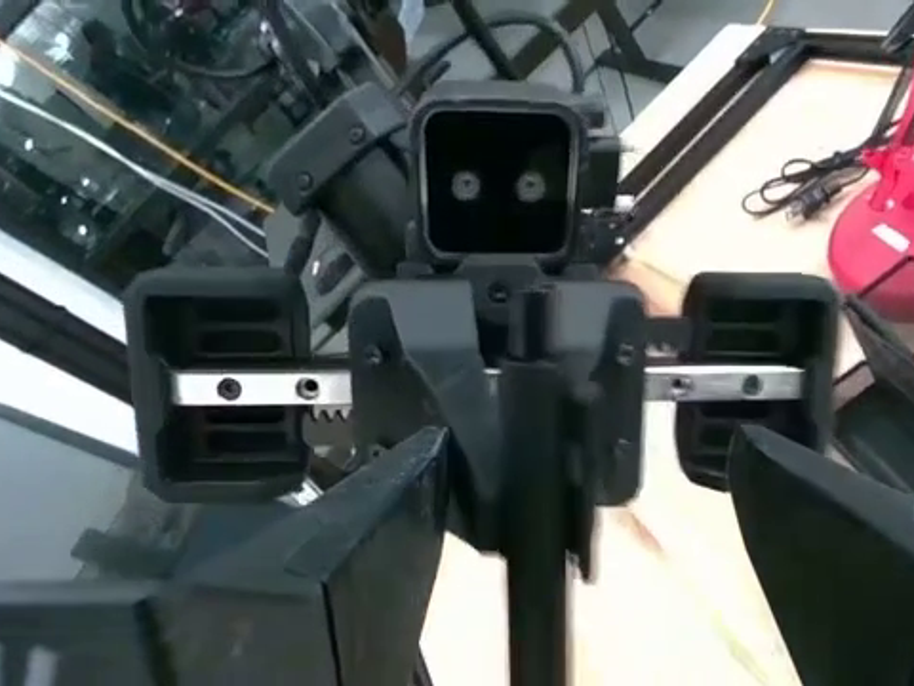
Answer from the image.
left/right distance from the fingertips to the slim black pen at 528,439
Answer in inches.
0.5 to the left
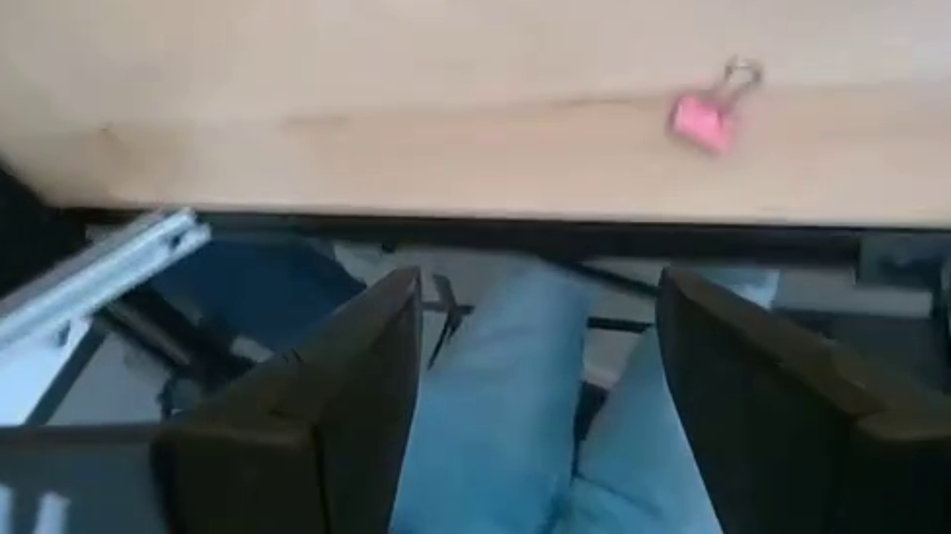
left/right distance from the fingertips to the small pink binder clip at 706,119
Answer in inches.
1.9 to the right
